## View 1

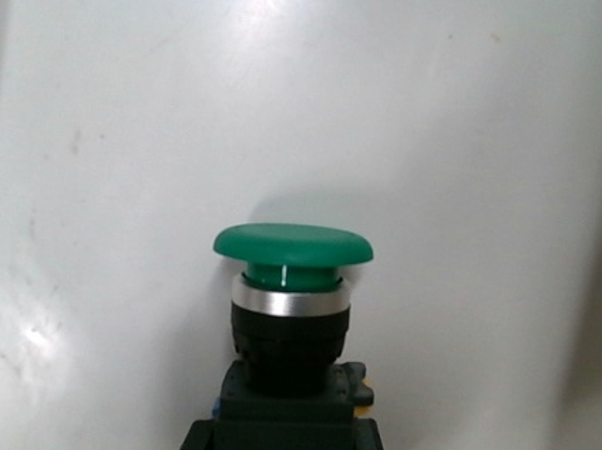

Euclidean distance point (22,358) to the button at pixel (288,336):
8 cm
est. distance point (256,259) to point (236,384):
3 cm
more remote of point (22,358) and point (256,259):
point (22,358)
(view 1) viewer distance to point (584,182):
16 cm
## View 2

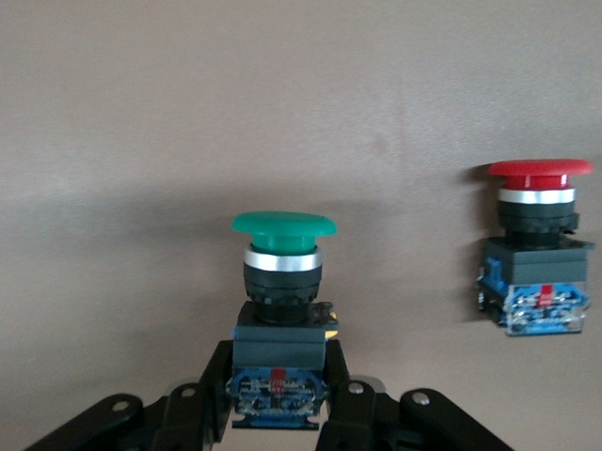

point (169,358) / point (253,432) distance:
6 cm
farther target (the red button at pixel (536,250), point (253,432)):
point (253,432)
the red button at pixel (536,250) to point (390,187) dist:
7 cm
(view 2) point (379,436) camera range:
10 cm
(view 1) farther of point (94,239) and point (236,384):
point (94,239)
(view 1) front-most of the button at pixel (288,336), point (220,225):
the button at pixel (288,336)
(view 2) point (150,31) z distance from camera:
17 cm
